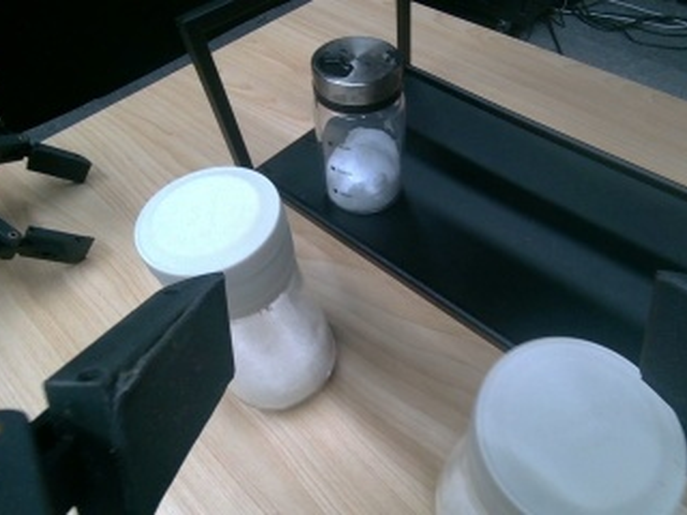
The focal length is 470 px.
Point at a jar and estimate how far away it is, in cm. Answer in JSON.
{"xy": [357, 63], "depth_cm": 26.8}
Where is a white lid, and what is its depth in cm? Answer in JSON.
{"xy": [211, 228], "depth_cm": 17.2}
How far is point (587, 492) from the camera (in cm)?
11.4
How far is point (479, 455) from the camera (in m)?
0.12
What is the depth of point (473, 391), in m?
0.27
